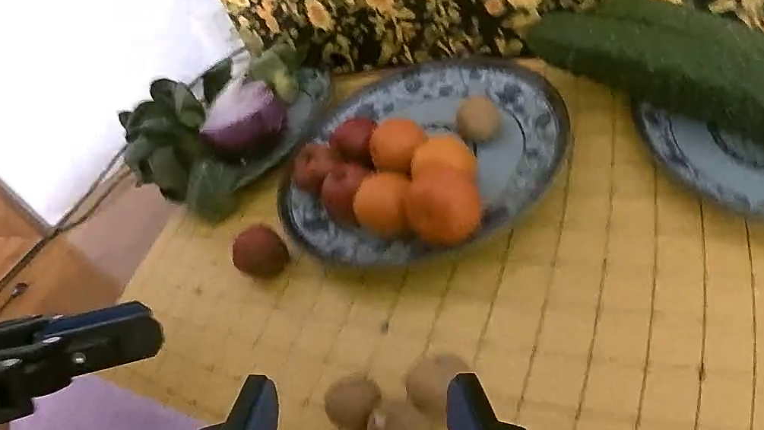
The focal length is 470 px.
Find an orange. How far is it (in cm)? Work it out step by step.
Pixel: (381, 195)
Endpoints: (379, 235), (383, 172)
Size in pixels = sqrt((383 - 379)^2 + (235 - 172)^2) = 63 px
Actual size: about 3.1 cm
Distance from the camera = focal length * actual size / size in pixels = 470 * 3.1 / 63 = 23.1 cm
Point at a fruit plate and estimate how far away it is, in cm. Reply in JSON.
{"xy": [520, 164], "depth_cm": 23.3}
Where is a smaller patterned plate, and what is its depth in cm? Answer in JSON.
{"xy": [756, 181], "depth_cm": 16.5}
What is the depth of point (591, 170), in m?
0.220
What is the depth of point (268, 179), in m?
0.338
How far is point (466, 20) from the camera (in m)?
0.308
